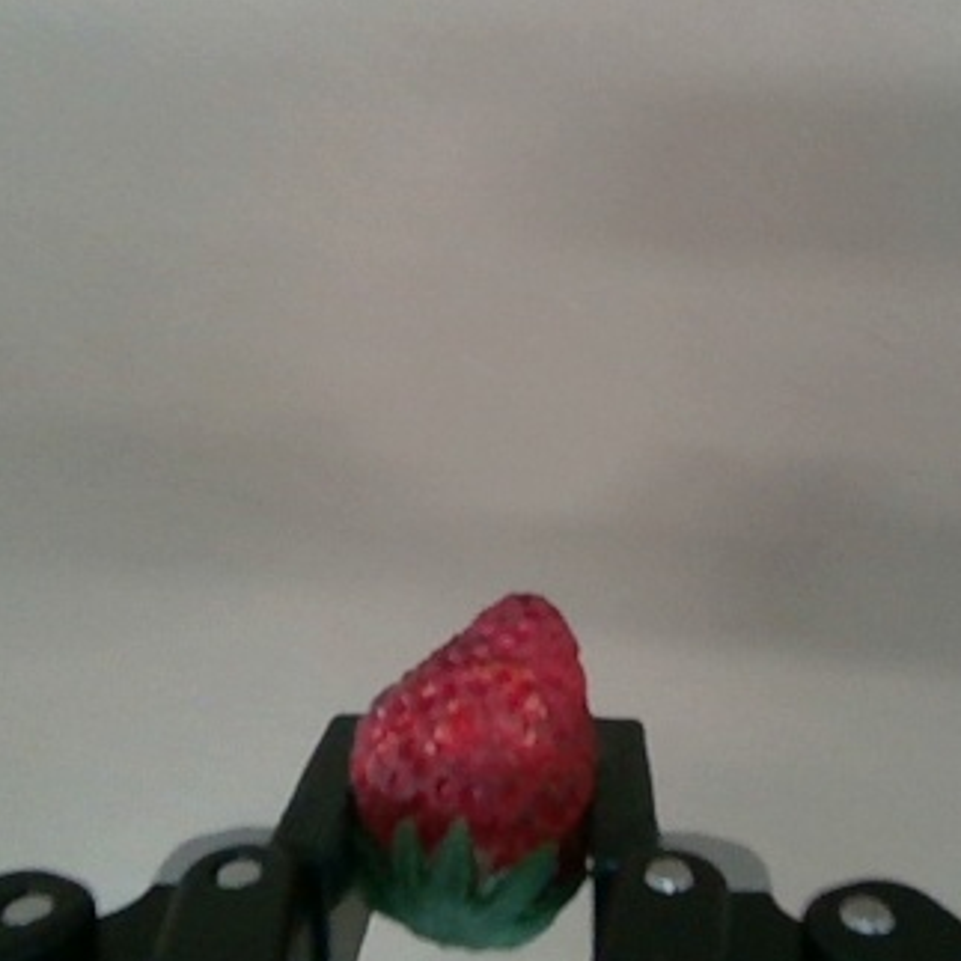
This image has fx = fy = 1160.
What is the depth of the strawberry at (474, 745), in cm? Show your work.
True size: about 3.9 cm
Opposite edges: (474, 620), (474, 947)
Size in the image = 947 - 620 = 327 px
Distance from the camera = focal length * true size / size in the image = 1160 * 3.9 / 327 = 13.8 cm
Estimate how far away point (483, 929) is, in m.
0.135
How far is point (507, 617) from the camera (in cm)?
15.1
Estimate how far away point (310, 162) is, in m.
0.224
